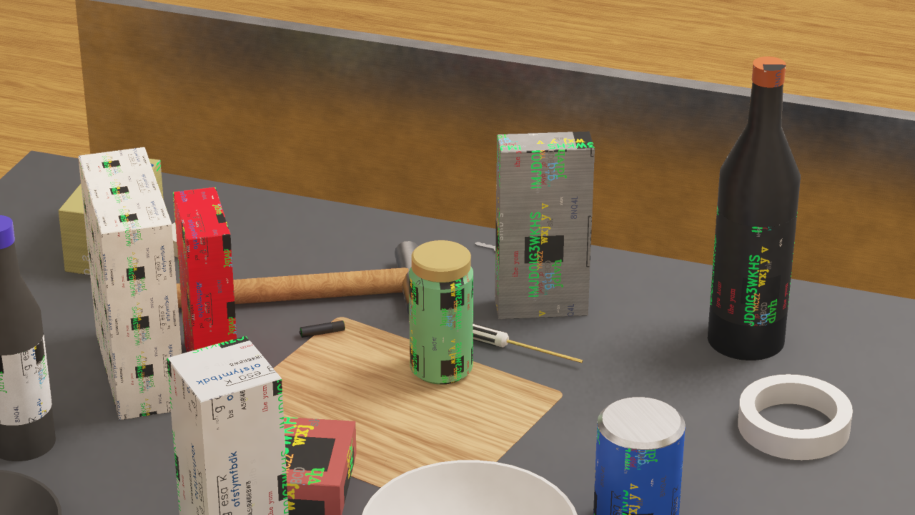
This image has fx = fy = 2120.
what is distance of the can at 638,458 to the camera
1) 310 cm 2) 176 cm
2
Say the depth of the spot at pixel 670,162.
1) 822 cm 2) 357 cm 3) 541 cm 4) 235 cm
4
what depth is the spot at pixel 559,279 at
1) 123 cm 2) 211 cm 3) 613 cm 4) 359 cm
2
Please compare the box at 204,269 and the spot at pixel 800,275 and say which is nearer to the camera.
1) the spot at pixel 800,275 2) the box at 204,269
2
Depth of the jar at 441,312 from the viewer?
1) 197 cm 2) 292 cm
1
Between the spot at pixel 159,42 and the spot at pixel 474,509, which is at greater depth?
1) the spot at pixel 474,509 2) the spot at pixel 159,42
2
